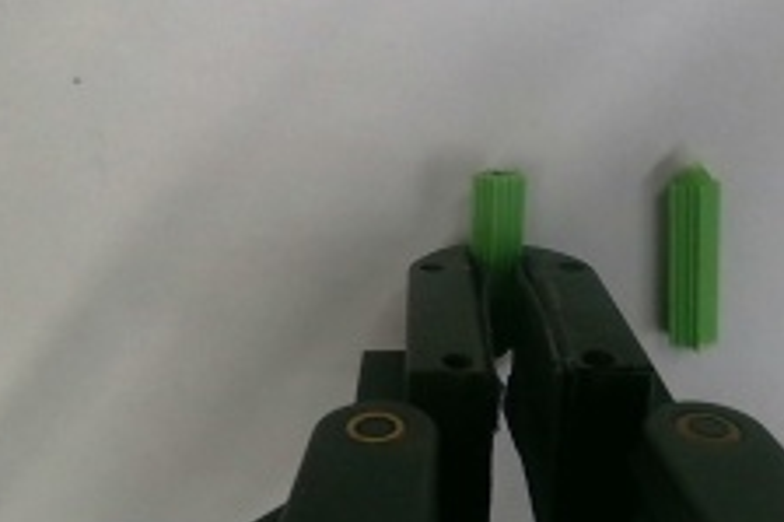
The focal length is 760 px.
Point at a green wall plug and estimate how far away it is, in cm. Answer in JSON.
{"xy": [498, 215], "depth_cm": 10.1}
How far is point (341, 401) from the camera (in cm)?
12.1
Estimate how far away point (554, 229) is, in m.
0.110
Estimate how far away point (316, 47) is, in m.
0.102
